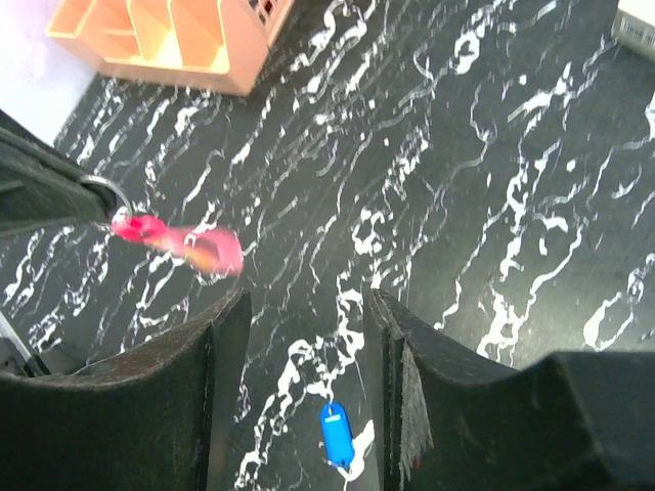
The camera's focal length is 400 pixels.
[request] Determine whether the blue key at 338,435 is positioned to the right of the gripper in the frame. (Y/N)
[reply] Y
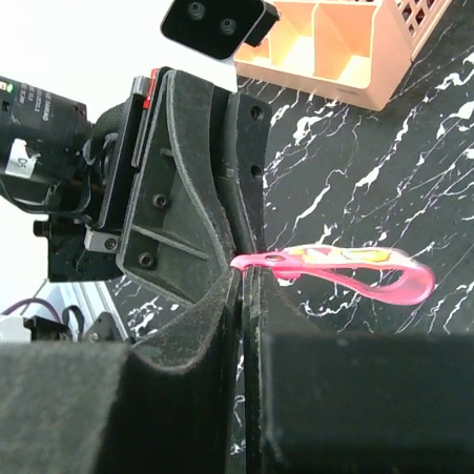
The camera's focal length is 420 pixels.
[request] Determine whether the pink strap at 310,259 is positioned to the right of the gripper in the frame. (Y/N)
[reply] Y
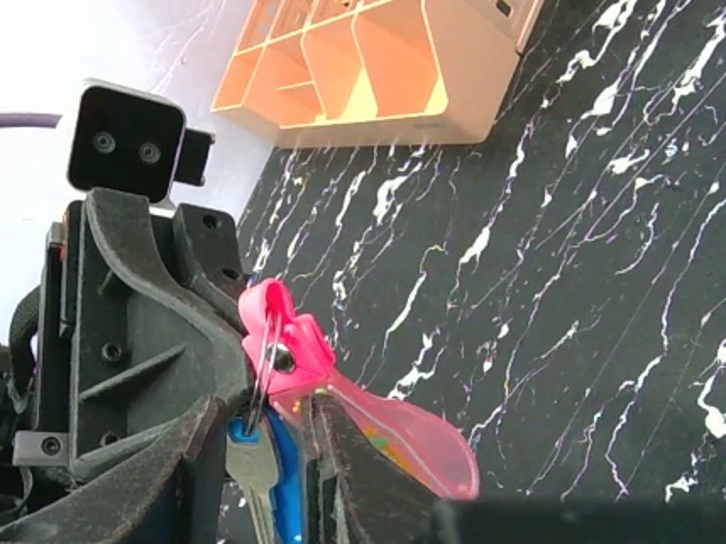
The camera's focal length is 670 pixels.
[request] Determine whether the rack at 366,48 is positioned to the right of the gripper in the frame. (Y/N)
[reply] Y
